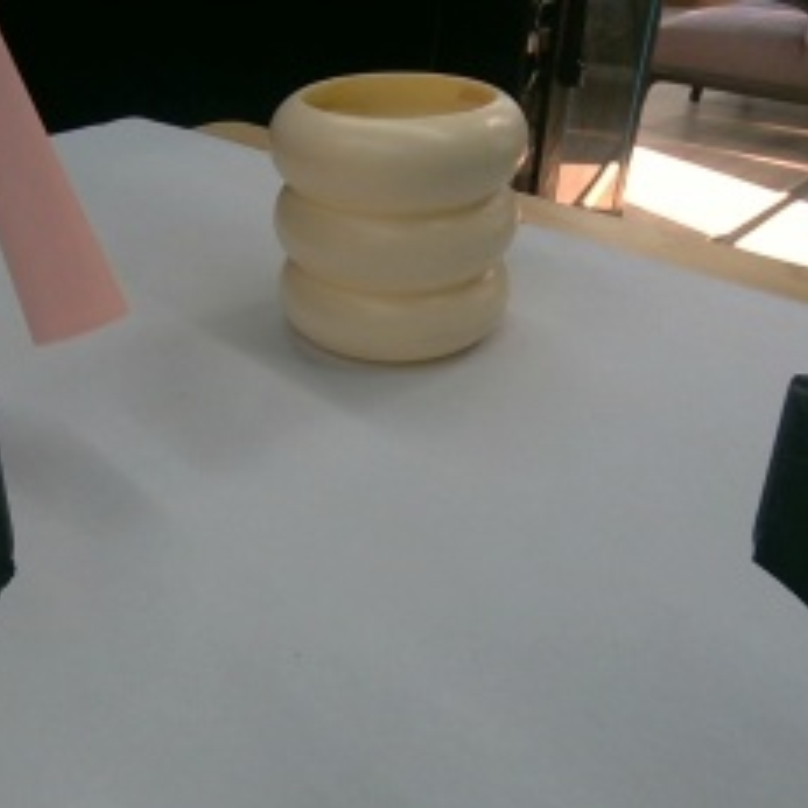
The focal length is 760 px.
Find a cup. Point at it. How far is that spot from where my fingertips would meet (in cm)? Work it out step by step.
Where the fingertips would meet: at (387, 463), depth ≈ 11.2 cm
Cup: at (393, 211), depth ≈ 28.5 cm
Ahead = object depth − fingertip depth = 28.5 − 11.2 = 17.3 cm
Right of the fingertips ≈ 1.6 cm
Down from the fingertips ≈ -8.4 cm
Straight-line distance = √(ahead² + right² + down²) = √(17.3² + 1.6² + (-8.4)²) = 19.3 cm
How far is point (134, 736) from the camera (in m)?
0.185
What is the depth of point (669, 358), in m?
0.322
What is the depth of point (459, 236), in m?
0.292
